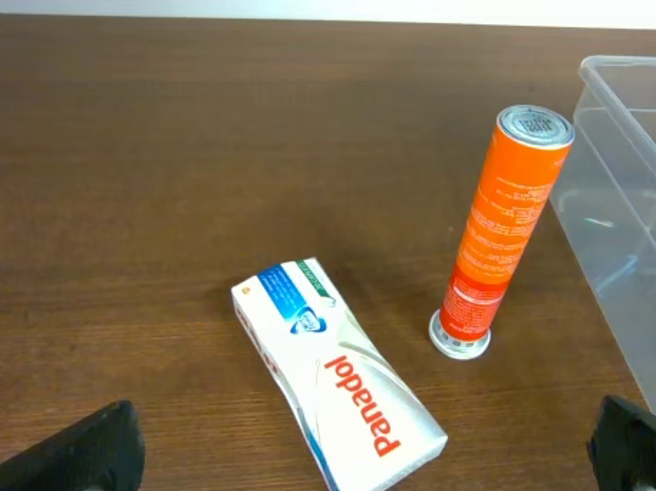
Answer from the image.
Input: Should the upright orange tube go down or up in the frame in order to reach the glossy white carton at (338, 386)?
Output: down
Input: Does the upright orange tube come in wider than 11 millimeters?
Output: yep
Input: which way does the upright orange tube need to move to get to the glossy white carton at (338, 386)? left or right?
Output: left
